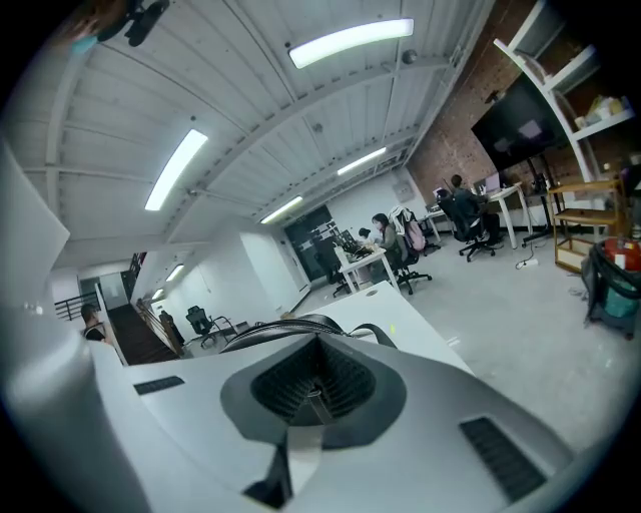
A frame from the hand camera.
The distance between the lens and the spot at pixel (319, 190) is 3.64m.
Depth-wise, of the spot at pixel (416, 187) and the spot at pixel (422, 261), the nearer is the spot at pixel (422, 261).
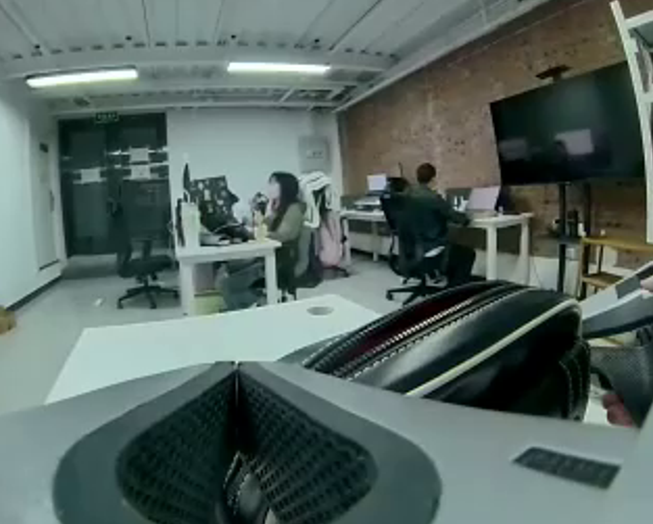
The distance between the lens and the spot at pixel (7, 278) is 1.92m.
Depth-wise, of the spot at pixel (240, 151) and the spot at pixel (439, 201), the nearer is the spot at pixel (439, 201).
